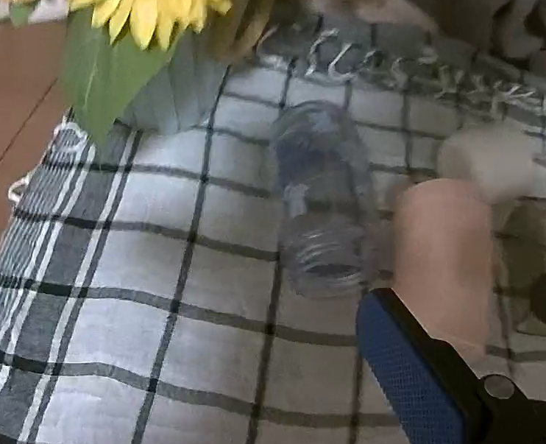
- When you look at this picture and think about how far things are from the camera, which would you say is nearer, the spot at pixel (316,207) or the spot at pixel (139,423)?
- The spot at pixel (139,423).
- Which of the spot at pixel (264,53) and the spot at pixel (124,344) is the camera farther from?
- The spot at pixel (264,53).
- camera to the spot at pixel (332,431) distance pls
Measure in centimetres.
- Roughly 24.3 cm.
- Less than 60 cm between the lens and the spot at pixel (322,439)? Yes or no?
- Yes.
